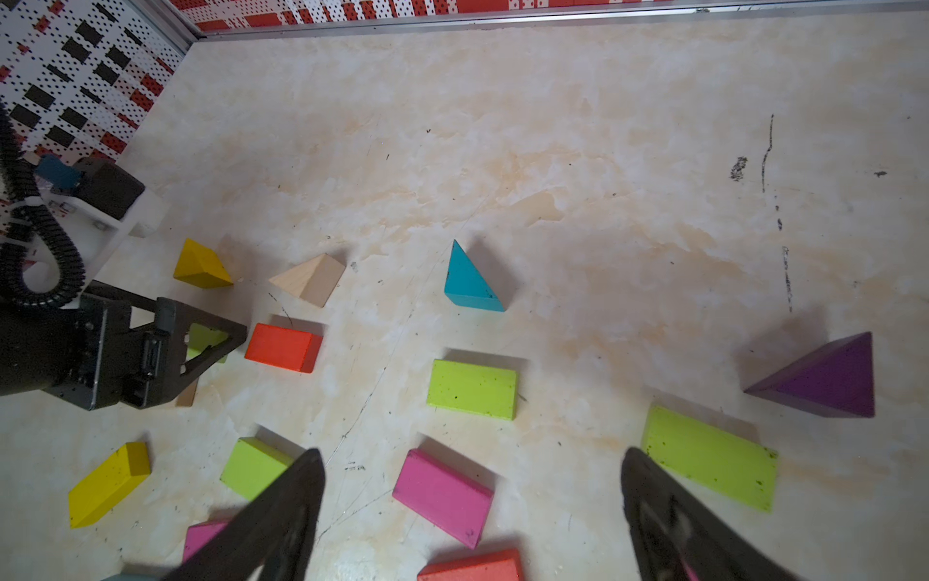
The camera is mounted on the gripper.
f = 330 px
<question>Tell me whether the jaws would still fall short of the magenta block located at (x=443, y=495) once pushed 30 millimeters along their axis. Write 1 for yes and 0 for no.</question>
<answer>1</answer>
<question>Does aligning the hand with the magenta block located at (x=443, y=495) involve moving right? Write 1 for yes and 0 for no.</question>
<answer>0</answer>
